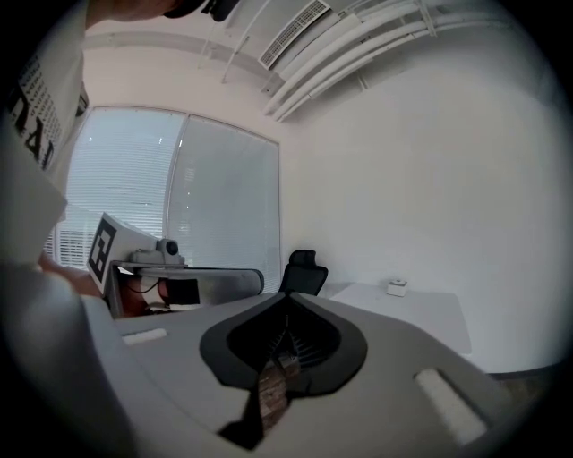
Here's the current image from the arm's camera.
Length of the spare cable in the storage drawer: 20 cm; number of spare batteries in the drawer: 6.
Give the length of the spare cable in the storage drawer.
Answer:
20 cm
The tissue box at column 396, row 287 to pixel column 377, row 144, how far?
Answer:
4.0 feet
What distance separates pixel column 229, row 213 from the camera?
Answer:
4.3 feet
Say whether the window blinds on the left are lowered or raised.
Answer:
lowered
Say whether the tissue box at column 396, row 287 sits closer to the lens than pixel column 324, row 220 does.
Answer:
yes
Does pixel column 301, row 171 lie farther from the camera than pixel column 209, row 161?
Answer:
yes
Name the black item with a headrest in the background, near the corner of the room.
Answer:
an office chair
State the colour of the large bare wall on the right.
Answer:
white
